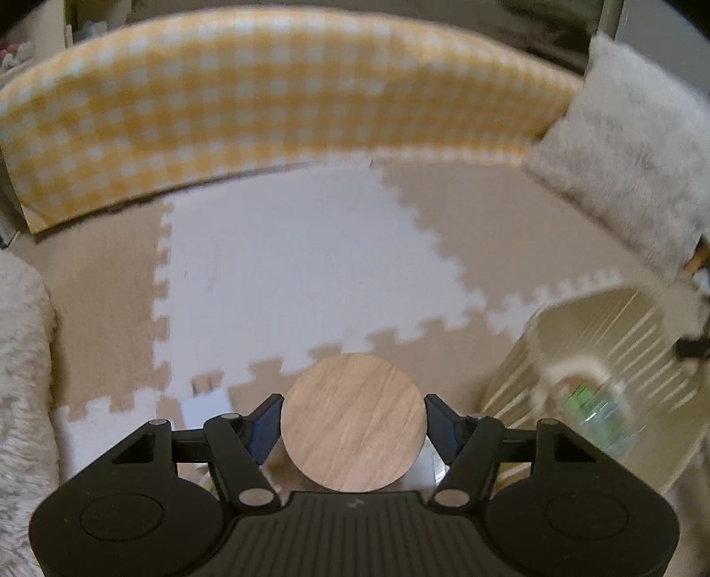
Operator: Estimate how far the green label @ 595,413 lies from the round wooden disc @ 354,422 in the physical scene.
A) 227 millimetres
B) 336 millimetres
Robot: A
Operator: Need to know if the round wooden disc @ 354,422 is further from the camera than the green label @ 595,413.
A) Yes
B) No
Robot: B
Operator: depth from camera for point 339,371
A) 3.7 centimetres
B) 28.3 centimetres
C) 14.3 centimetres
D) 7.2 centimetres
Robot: C
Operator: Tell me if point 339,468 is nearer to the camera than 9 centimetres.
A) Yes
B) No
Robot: B
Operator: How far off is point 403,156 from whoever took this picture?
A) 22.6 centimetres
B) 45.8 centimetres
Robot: B
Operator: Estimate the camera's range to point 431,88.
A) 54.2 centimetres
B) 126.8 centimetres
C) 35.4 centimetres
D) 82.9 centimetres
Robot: C
